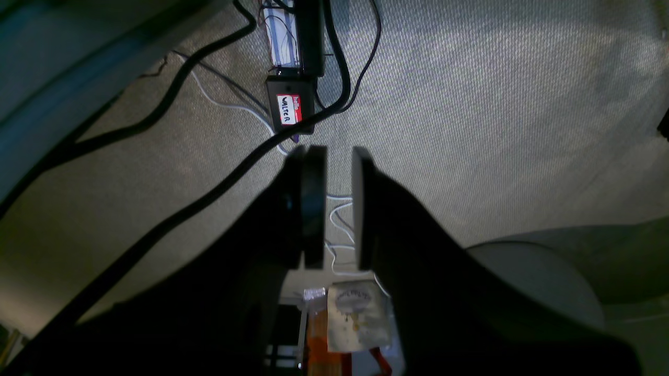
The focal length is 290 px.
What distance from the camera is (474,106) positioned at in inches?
12.31

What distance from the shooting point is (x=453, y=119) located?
0.324m

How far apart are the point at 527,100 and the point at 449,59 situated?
103mm

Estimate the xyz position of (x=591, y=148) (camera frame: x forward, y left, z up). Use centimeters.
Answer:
(34.3, -31.0, 4.8)

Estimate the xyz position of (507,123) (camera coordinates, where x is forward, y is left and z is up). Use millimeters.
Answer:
(325, -196, 74)

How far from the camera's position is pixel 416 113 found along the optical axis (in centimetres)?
32.1

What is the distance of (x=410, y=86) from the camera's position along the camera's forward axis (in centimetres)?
30.0

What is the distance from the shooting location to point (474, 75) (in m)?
0.290

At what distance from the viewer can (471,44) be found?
27.0 cm

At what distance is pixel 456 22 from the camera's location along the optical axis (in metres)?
0.258

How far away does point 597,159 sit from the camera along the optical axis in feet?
1.158
